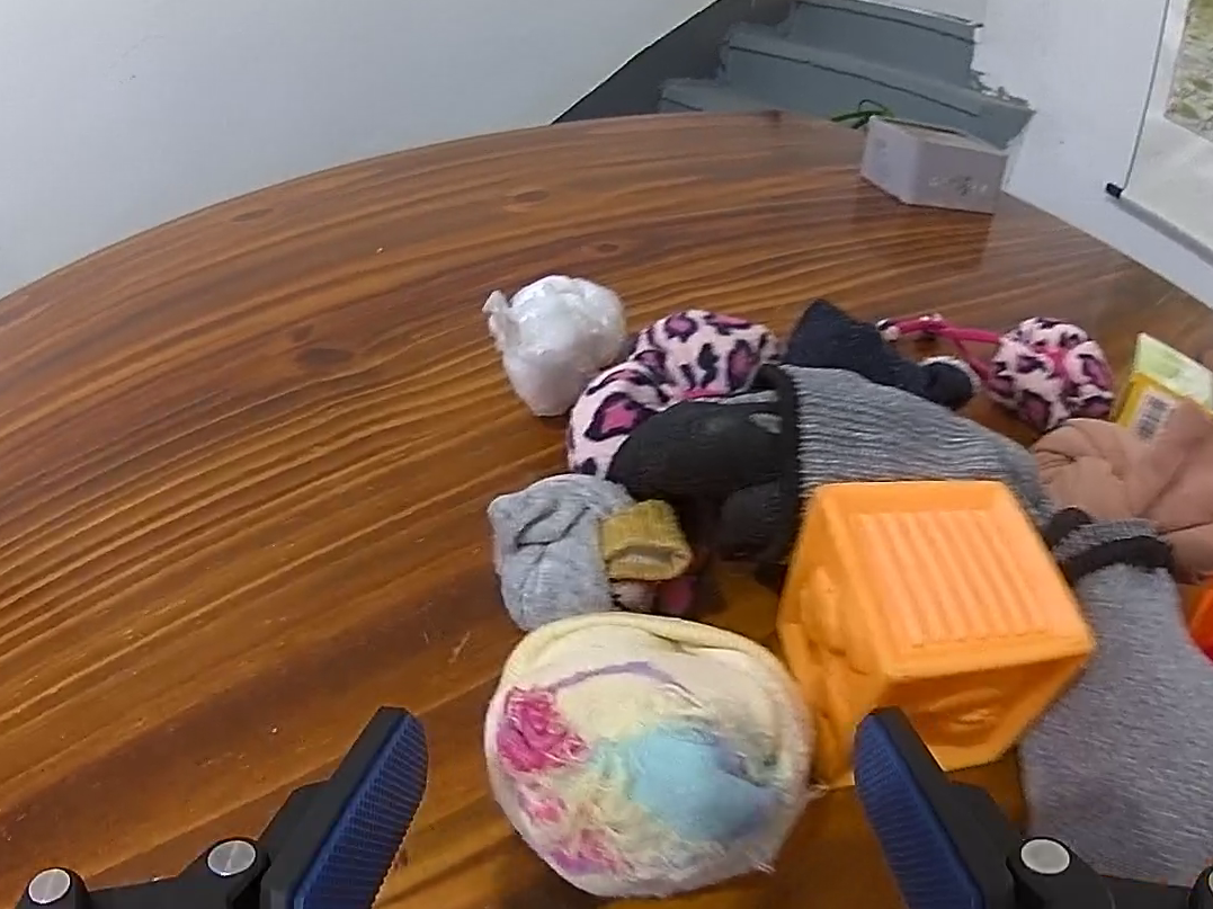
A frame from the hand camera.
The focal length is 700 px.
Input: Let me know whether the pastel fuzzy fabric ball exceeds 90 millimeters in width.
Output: No
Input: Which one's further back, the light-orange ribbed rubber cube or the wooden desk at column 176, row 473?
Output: wooden desk
